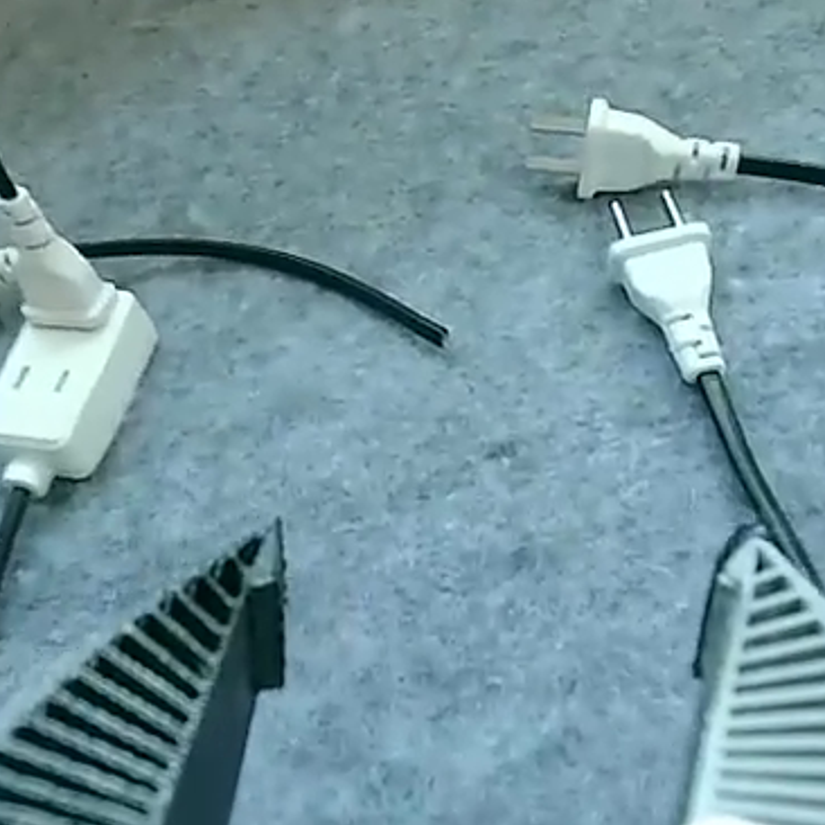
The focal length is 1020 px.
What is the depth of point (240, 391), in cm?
25.6
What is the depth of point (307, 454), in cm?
24.1
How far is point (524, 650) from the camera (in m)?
0.204
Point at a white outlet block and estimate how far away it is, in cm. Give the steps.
Pixel: (64, 391)
Endpoints: (7, 357), (124, 415)
Size in pixels = √((124 − 7)² + (415 − 357)²) = 131 px
Actual size ≈ 3.2 cm
Distance = focal length × actual size ÷ size in pixels = 1020 × 3.2 ÷ 131 = 24.9 cm
